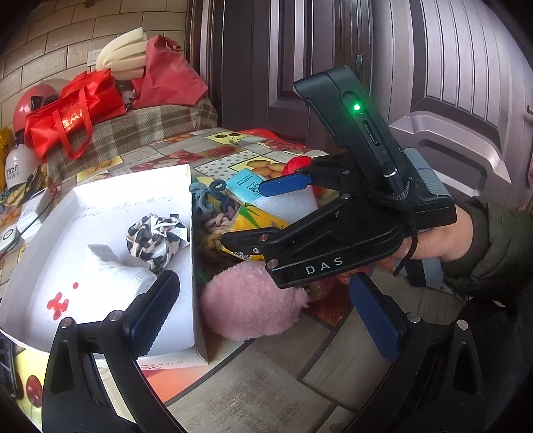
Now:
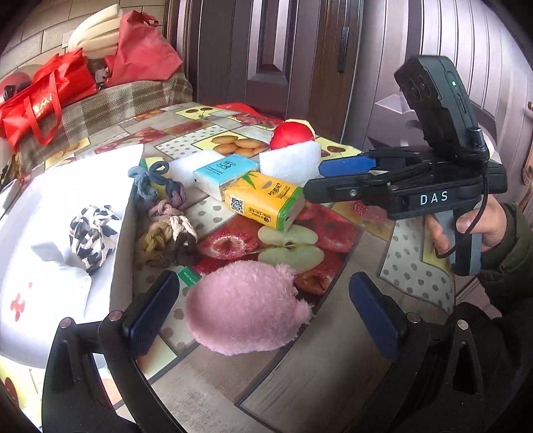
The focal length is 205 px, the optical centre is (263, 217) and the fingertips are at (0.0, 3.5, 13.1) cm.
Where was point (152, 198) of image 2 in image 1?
[210, 211]
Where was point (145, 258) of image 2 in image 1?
[206, 262]
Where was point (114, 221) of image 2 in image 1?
[178, 229]
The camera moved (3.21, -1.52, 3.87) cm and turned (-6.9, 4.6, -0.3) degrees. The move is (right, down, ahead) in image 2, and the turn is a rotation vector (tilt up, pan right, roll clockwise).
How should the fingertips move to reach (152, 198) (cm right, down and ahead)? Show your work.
In image 1: (210, 211)
Lens distortion: too large to triangulate
Depth ≈ 18.0 cm
Right of the camera ≈ -10.9 cm
Down from the camera ≈ -1.9 cm
From the fingertips = (right, down, depth) - fingertips = (-10.9, -1.9, 18.0) - (0.0, 3.5, 13.1) = (-10.9, -5.4, 4.9) cm
Between the fingers? no
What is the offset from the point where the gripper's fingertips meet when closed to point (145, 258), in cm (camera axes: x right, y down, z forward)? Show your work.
In image 1: (206, 262)
Lens distortion: too large to triangulate
Depth ≈ 14.5 cm
Right of the camera ≈ -9.6 cm
Down from the camera ≈ 3.4 cm
From the fingertips = (right, down, depth) - fingertips = (-9.6, 3.4, 14.5) - (0.0, 3.5, 13.1) = (-9.6, -0.1, 1.4) cm
Between the fingers? no
